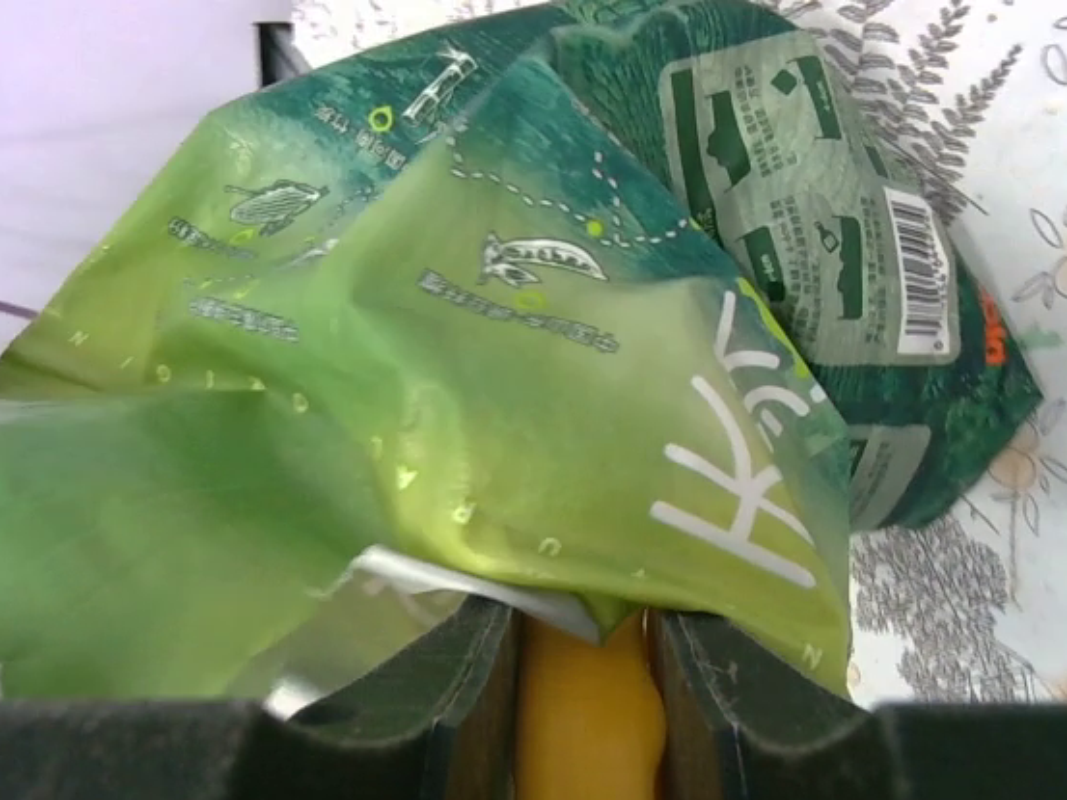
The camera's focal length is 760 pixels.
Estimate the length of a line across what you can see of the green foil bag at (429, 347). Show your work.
Real size ≈ 15.9 cm
Edge pixels: (9, 352), (789, 344)
Apparent size = √((789 - 9)² + (352 - 344)²) = 780 px
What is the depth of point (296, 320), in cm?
13.1
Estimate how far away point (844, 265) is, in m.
0.159
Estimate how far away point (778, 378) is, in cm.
13.4
